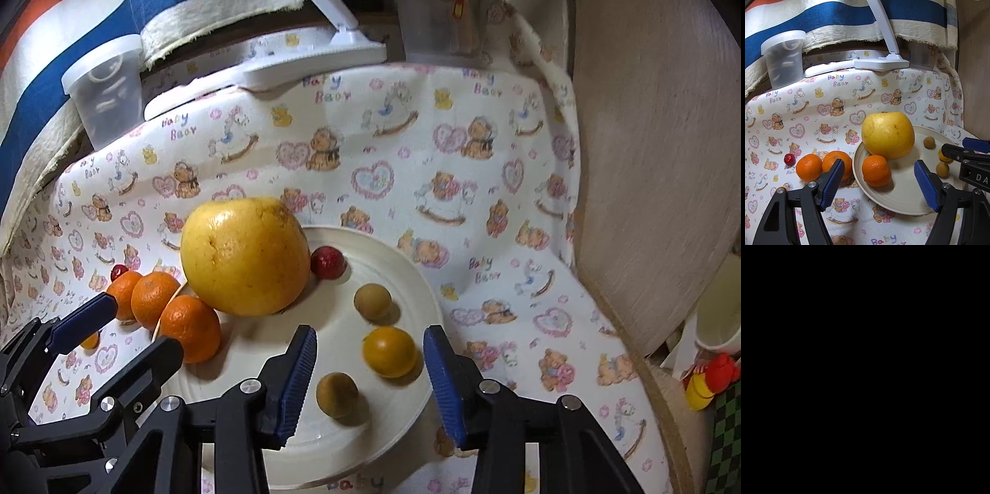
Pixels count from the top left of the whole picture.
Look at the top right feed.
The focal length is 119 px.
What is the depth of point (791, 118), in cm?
18.7
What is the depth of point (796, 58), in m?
0.16
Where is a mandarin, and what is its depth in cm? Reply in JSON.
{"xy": [876, 171], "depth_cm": 14.6}
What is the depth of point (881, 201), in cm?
13.3
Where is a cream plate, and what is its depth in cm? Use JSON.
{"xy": [904, 199], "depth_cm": 14.3}
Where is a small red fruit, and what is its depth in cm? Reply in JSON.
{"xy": [789, 159], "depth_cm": 18.3}
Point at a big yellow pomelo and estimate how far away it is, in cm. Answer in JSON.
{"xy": [887, 135], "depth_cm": 16.1}
